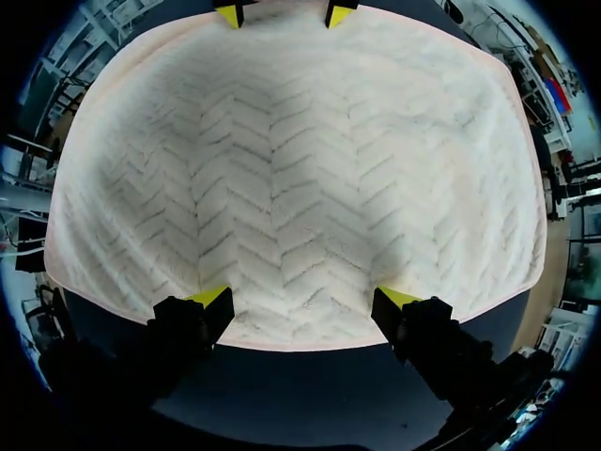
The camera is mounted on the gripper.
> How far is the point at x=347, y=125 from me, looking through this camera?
11.5 centimeters
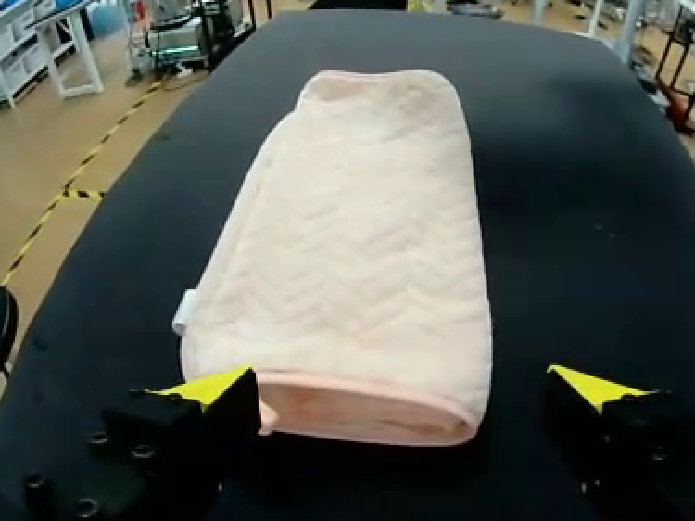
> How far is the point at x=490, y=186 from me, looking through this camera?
33.0 centimeters
